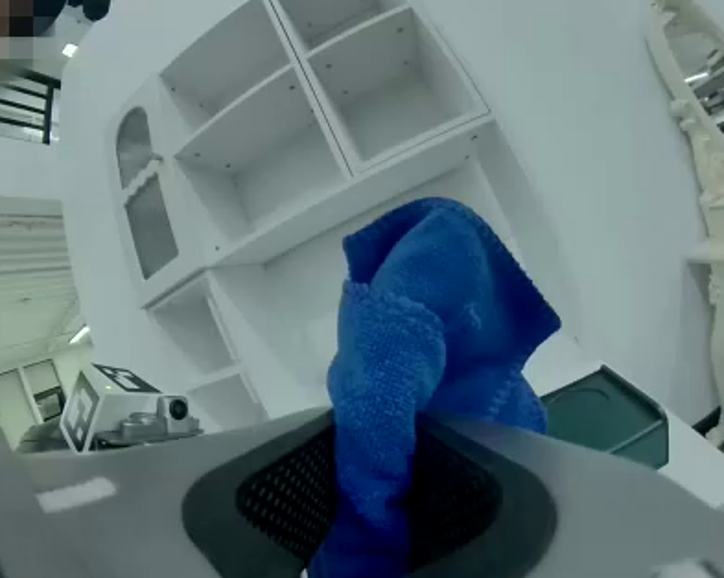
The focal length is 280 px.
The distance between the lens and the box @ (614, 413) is 24 cm.
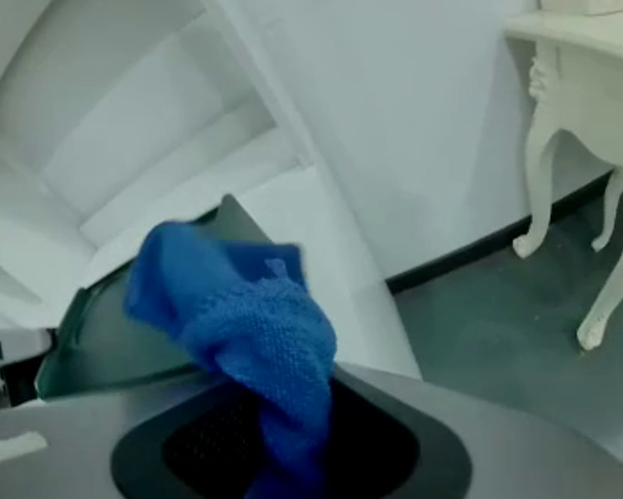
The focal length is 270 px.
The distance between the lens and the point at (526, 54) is 45 cm.
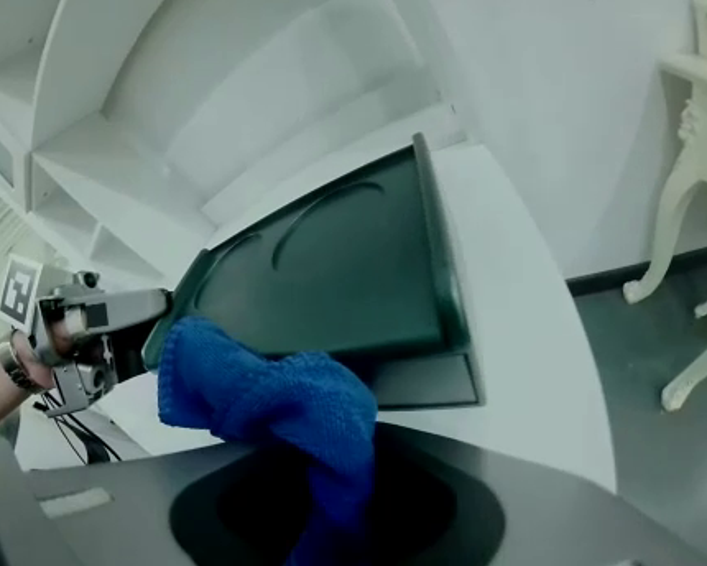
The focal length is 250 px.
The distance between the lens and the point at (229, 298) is 16 cm.
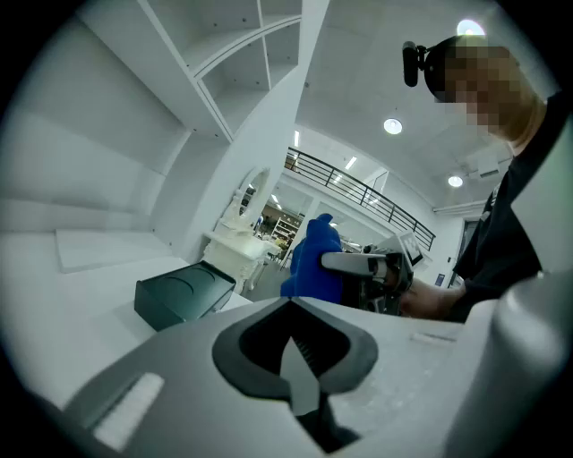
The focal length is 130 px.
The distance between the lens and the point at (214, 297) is 29 cm.
